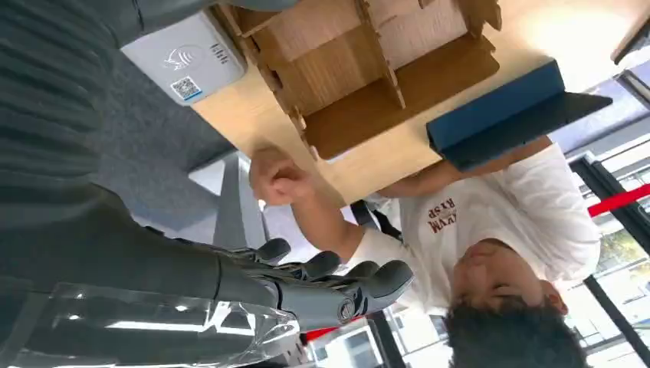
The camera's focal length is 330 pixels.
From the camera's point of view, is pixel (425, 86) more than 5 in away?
yes
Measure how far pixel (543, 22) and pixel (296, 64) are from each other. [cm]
40.1 cm
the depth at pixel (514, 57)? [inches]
20.6 in
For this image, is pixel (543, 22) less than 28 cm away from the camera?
no
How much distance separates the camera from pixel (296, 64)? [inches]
12.7 in
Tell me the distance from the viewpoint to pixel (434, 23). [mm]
320 mm
